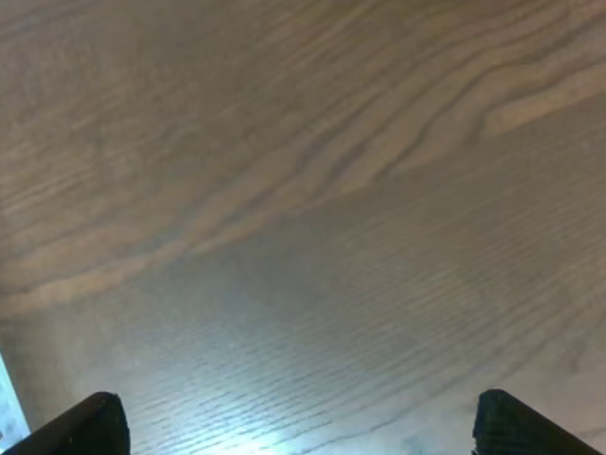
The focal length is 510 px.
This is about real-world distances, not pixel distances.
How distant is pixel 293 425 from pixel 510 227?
210 mm

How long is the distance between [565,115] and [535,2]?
3.16 inches

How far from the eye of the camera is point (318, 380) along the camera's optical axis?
36.5 cm

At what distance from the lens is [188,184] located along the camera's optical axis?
1.189 feet

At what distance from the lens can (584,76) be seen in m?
0.359

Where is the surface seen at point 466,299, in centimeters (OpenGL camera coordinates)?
(11.6, -5.1, -36.3)

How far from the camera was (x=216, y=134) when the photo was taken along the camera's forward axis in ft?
1.185

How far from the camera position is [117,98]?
361 millimetres

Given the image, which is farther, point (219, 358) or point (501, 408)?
point (219, 358)

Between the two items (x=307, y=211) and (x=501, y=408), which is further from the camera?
(x=307, y=211)

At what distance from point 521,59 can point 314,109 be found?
147 millimetres

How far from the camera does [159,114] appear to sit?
361 millimetres

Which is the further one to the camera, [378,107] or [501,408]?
[378,107]

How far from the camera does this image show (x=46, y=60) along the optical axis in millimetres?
361

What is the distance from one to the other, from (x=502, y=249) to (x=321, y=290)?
5.14 inches

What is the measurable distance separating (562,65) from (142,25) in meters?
0.294

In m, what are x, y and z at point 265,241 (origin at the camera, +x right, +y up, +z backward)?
(-0.027, -0.010, -0.363)

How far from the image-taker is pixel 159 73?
0.361 meters

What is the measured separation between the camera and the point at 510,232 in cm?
36.1

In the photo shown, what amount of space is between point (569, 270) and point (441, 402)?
0.426 feet

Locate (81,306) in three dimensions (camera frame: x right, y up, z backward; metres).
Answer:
(-0.161, -0.057, -0.365)
